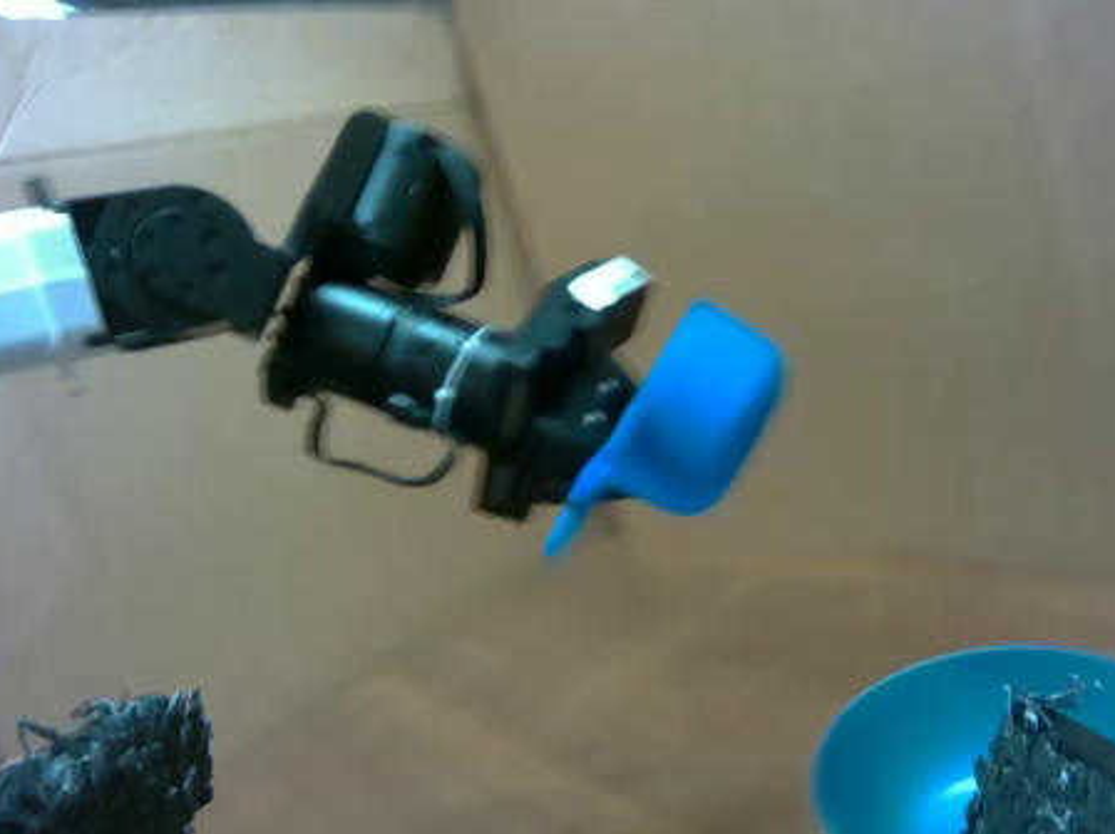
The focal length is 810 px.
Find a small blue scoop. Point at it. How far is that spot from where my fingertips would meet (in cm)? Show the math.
Where the fingertips would meet: pixel (603, 738), depth ≈ 9.5 cm
Small blue scoop: pixel (669, 460), depth ≈ 30.8 cm
Ahead = object depth - fingertip depth = 30.8 - 9.5 = 21.3 cm
Right of the fingertips ≈ 2.5 cm
Down from the fingertips ≈ -2.8 cm
Total distance = sqrt(ahead^2 + right^2 + down^2) = sqrt(21.3^2 + 2.5^2 + (-2.8)^2) = 21.6 cm
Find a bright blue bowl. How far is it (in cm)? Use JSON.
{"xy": [912, 733], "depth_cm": 43.3}
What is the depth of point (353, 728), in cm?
87.7
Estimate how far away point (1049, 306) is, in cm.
58.6
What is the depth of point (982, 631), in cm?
63.3
